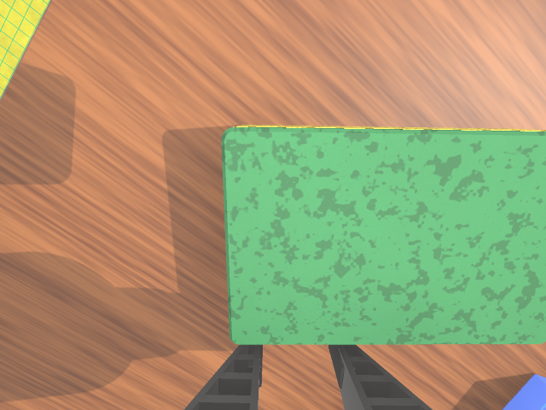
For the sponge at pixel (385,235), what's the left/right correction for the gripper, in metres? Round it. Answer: right: 0.02
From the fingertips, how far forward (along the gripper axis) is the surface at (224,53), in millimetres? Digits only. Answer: 16
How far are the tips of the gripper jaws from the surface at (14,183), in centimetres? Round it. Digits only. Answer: 13
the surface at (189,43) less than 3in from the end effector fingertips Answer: No.
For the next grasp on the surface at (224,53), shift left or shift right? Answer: left
